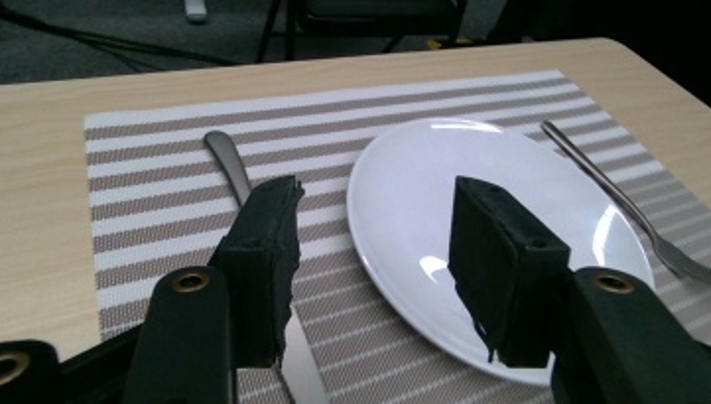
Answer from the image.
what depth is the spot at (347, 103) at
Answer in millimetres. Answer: 354mm
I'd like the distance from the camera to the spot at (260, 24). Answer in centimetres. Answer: 155.3cm
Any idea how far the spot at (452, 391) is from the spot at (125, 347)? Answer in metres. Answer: 0.193m
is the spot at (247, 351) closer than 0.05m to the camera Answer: No
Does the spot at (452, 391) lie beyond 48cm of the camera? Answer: No
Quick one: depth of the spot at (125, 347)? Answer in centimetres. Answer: 6.6cm
